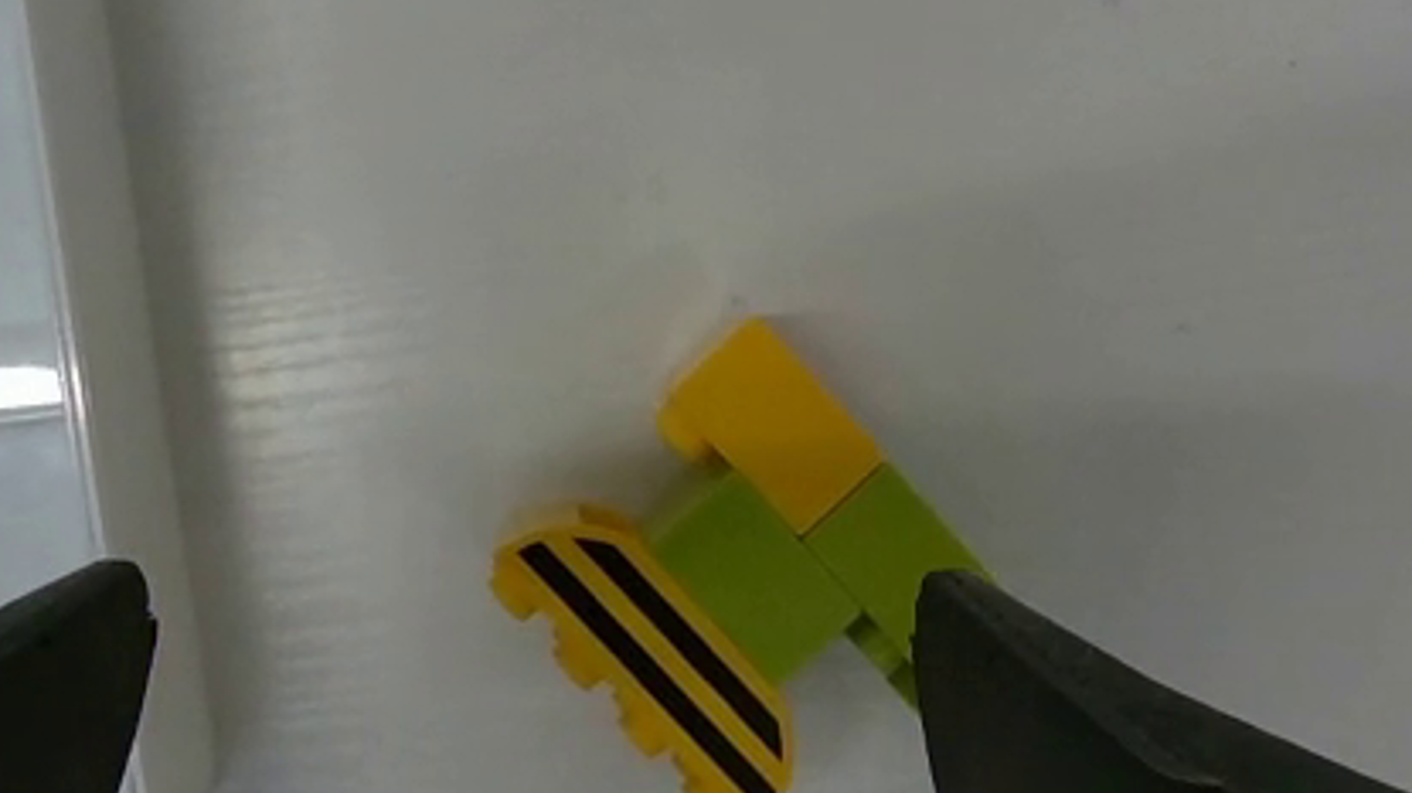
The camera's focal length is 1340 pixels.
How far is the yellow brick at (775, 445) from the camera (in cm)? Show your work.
True span ≈ 3.0 cm
Opposite edges: (701, 365), (831, 504)
Span in the image = √((831 - 701)² + (504 - 365)²) = 190 px
Depth = focal length × true span / span in the image = 1340 × 3.0 / 190 = 21.2 cm
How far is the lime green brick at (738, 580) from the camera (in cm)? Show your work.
True span ≈ 1.9 cm
Opposite edges: (705, 611), (793, 531)
Span in the image = √((793 - 705)² + (611 - 531)²) = 119 px
Depth = focal length × true span / span in the image = 1340 × 1.9 / 119 = 21.4 cm
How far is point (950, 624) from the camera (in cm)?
13.4
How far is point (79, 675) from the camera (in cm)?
13.1
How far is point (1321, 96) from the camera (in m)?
0.243
